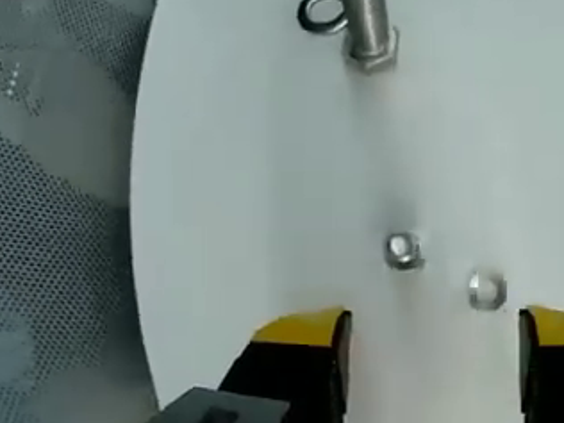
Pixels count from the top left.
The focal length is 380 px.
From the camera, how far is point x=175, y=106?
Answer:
21.9 cm
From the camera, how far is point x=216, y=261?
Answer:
19.3 cm
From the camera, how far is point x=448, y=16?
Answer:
16.9 cm
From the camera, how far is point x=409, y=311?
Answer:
15.7 cm
